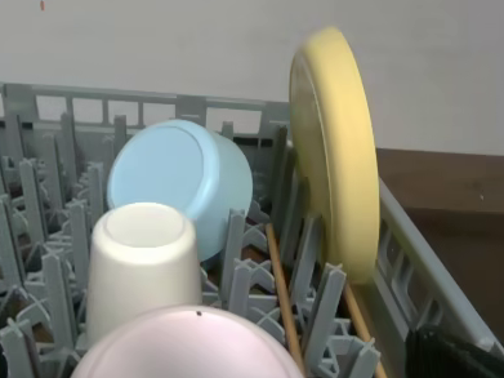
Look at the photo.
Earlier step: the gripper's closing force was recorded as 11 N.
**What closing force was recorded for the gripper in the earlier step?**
The recorded closing force was 11 N.

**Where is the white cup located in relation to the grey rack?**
The white cup is in the grey rack.

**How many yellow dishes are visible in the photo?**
One

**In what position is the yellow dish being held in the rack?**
Upright on its edge

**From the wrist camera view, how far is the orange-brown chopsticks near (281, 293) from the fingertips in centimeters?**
24.7 cm

